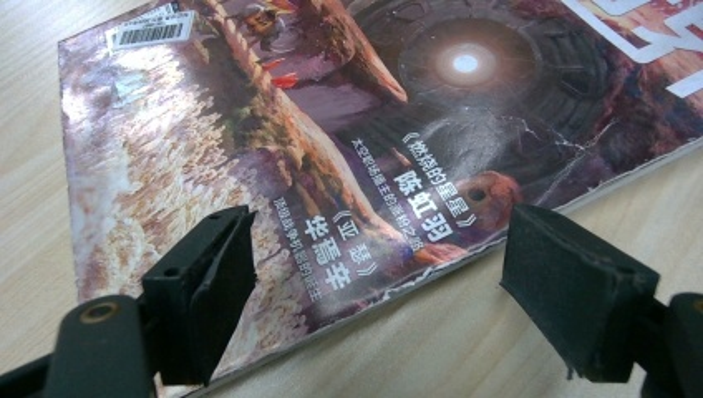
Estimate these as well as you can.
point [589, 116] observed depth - 0.119 metres
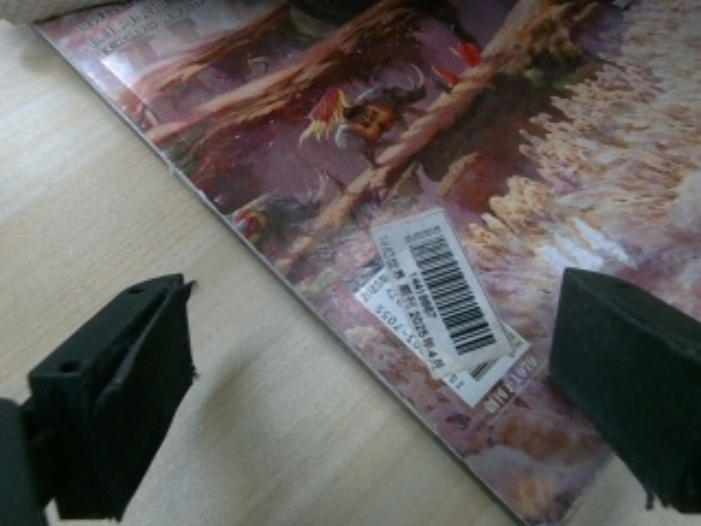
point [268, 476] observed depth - 0.100 metres
